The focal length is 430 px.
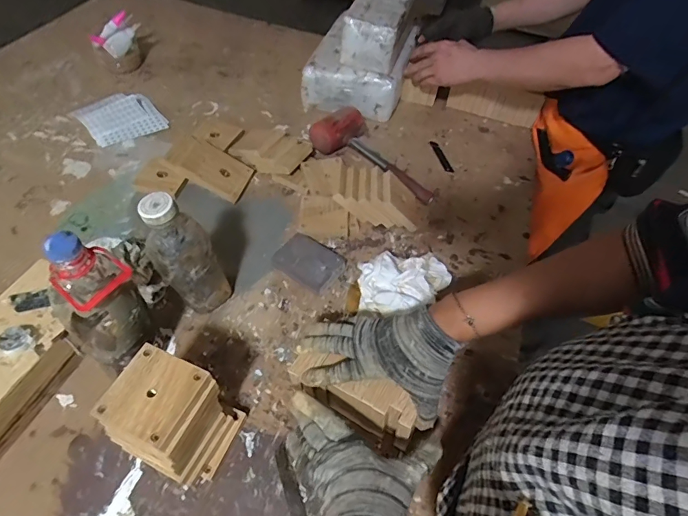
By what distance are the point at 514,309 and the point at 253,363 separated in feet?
1.156

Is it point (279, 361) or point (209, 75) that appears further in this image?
point (209, 75)

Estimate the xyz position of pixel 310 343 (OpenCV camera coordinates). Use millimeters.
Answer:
(-41, 102, 511)

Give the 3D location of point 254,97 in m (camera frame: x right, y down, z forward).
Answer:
(-0.213, -0.381, 1.011)

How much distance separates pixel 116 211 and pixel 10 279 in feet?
0.616

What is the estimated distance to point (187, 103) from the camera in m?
0.961

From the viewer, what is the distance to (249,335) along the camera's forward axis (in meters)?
0.622

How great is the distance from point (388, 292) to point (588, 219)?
0.670 metres

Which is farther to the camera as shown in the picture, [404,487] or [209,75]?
[209,75]

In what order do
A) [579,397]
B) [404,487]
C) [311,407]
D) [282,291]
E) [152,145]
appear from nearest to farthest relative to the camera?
[579,397] → [404,487] → [311,407] → [282,291] → [152,145]

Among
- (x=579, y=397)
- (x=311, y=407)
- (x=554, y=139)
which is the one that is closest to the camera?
(x=579, y=397)

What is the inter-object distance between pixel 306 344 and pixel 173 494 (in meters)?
0.231

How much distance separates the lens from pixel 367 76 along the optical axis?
920mm

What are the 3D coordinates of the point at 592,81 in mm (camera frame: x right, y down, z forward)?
(416, -295, 712)

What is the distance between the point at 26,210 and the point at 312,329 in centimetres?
57.2

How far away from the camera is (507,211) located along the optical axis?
81.9 centimetres

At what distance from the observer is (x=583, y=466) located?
179 mm

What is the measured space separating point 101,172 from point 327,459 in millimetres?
684

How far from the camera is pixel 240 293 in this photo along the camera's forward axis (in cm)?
67.6

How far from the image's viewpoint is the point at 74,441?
52.8 cm

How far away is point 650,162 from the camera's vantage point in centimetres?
84.5

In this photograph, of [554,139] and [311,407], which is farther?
[554,139]

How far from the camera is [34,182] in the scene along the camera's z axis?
76.8cm
